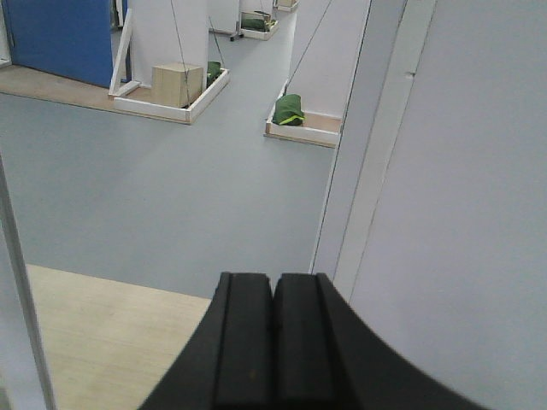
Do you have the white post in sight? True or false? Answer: true
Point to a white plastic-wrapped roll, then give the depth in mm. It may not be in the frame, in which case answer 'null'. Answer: null
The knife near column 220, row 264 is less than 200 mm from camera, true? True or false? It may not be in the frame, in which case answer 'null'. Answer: null
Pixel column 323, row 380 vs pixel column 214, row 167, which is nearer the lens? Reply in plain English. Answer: pixel column 323, row 380
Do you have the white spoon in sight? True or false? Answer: false
